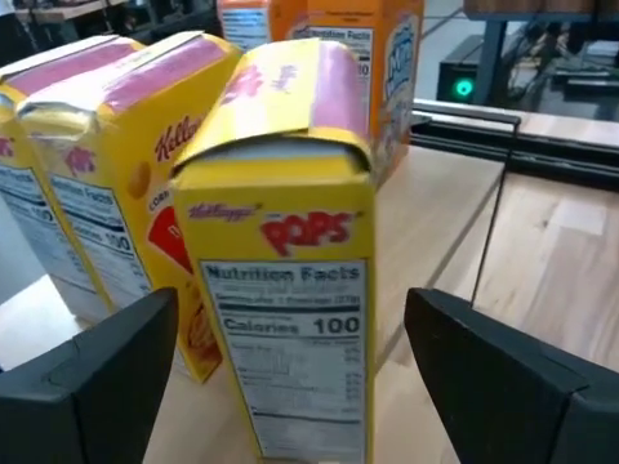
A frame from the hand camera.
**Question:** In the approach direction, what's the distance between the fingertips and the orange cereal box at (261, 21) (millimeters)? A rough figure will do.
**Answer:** 173 mm.

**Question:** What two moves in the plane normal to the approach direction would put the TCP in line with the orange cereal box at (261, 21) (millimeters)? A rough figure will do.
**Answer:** Left by 10 mm, then up by 90 mm.

